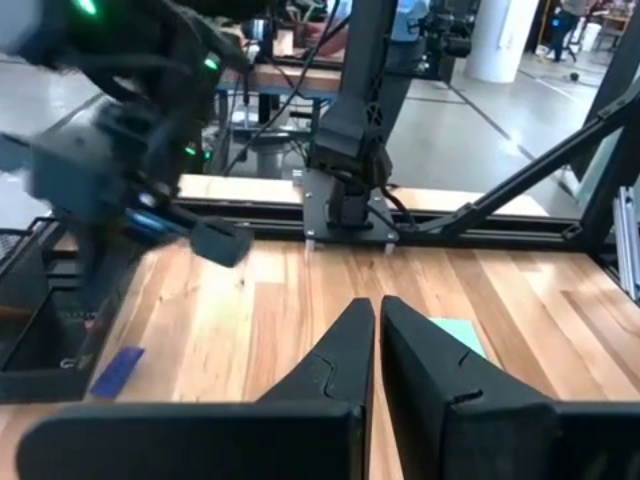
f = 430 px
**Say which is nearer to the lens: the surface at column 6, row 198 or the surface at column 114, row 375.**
The surface at column 114, row 375.

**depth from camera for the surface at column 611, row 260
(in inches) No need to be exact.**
23 in.

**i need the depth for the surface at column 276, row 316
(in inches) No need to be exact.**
18 in.

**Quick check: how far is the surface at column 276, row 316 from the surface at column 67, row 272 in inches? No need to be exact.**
9 in.

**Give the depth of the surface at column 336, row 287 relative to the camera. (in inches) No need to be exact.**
20 in.

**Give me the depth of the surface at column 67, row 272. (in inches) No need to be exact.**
19 in.

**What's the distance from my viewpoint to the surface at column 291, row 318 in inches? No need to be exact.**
18 in.

